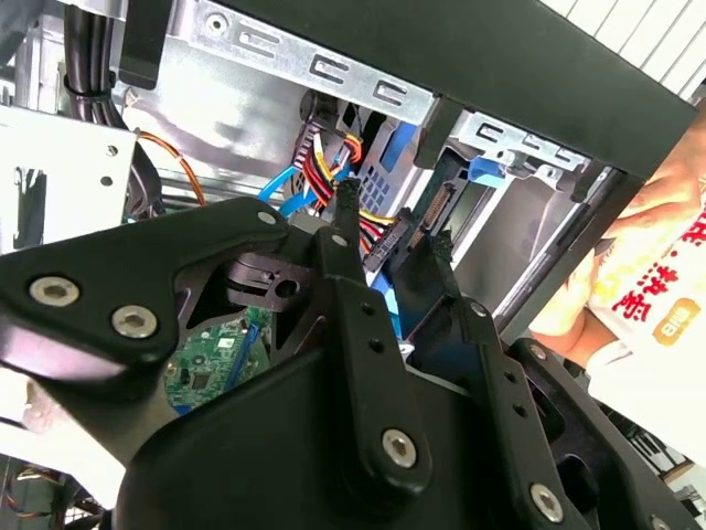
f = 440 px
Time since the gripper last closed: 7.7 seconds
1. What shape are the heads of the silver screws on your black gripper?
Round
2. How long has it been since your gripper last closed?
It has been 7.7 seconds since my gripper last closed.
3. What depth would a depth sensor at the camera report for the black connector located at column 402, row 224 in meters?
0.147
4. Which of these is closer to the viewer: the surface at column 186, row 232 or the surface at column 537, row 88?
surface at column 186, row 232
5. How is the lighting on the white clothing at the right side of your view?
Very bright and washed out
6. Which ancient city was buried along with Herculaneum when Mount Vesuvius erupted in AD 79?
Pompeii was buried along with Herculaneum in that eruption.
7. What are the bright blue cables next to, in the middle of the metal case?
Red, yellow and black wires
